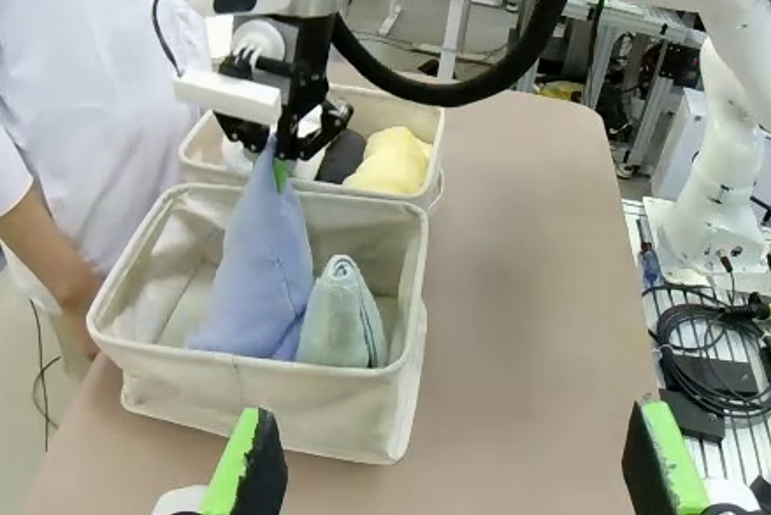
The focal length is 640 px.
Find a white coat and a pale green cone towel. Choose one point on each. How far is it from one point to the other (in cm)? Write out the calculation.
White coat: pixel (21, 14), depth: about 51.2 cm
Pale green cone towel: pixel (345, 317), depth: about 47.7 cm
Offset in the image plane: about 45.0 cm
Depth offset = 51.2 - 47.7 = 3.5 cm
Straight-line distance = sqrt(offset in the image plane^2 + depth offset^2) = sqrt(45.0^2 + 3.5^2) = 45.1 cm
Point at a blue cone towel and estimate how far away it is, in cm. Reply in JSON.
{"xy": [260, 273], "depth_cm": 53.6}
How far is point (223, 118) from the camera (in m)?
0.507
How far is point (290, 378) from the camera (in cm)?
48.3
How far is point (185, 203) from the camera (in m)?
0.635
